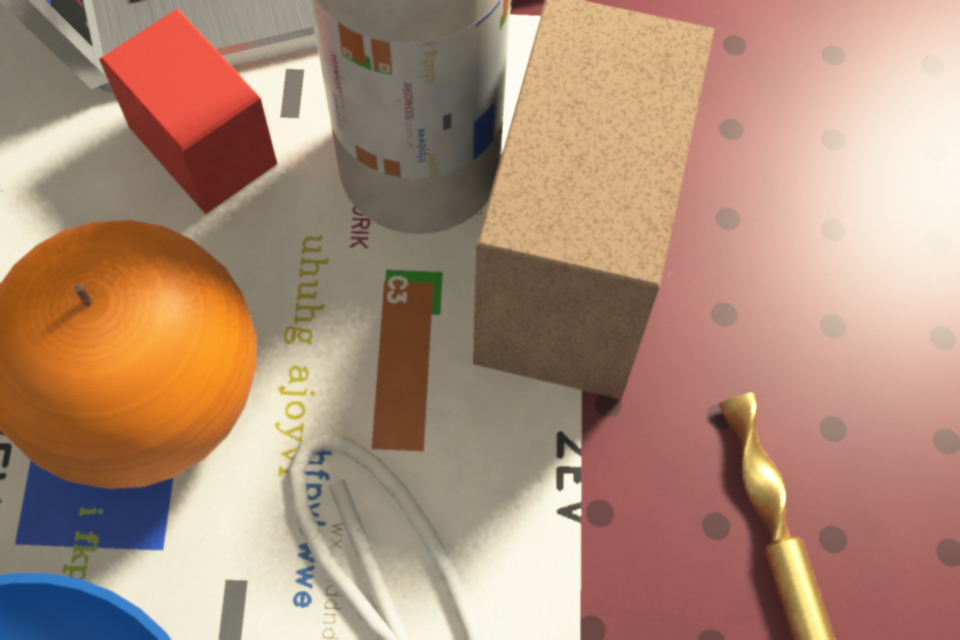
Straight-line distance, the block at <191, 110> to the box at <586, 194>: 14.6 centimeters.
The camera is separated from the spot at pixel <927, 86> by 48.9 centimeters.
The range from the camera to the block at <191, 110> is 42.7 centimeters.
The camera is separated from the box at <586, 194> by 36.3 centimeters.
The actual distance between the spot at pixel <130, 302> and the spot at pixel <635, 271> is close to 14.3 centimeters.
The spot at pixel <207, 566> lies at roughly 41.1 centimeters from the camera.
The camera sees the spot at pixel <400, 138> at a depth of 40.1 centimeters.
